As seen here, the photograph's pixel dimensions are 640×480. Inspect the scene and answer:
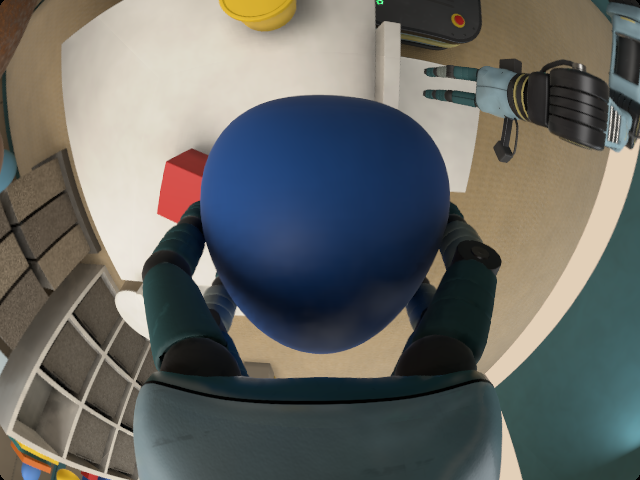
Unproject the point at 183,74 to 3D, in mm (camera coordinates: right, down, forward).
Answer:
(-234, -283, 293)

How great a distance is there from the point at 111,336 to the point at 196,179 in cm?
174.7

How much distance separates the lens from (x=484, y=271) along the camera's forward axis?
61 mm

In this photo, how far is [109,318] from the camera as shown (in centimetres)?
119.3

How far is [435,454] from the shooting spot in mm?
21

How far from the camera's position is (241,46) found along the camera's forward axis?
0.916 ft

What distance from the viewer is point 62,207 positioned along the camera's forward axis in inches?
31.34

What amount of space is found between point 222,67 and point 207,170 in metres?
0.35

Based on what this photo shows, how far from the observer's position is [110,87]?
0.903 feet

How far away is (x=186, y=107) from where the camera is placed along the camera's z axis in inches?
12.88

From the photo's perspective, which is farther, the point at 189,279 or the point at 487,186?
the point at 487,186

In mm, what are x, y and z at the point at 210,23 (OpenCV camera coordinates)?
(-180, -355, 248)

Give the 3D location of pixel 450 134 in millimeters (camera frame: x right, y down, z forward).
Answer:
(354, -287, 540)

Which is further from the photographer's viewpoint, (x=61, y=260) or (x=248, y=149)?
(x=61, y=260)

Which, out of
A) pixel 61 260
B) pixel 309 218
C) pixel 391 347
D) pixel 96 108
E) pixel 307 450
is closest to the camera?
pixel 307 450

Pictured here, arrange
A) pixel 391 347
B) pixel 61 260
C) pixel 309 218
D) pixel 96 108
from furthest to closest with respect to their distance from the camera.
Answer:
pixel 391 347, pixel 61 260, pixel 96 108, pixel 309 218

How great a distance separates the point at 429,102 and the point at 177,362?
26.30 inches

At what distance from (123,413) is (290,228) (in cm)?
217.9

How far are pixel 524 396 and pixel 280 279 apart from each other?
4426 mm

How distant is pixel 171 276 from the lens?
0.06 m

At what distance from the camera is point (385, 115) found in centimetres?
7.7

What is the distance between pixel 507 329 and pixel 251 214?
2610 mm

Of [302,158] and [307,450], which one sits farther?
[302,158]
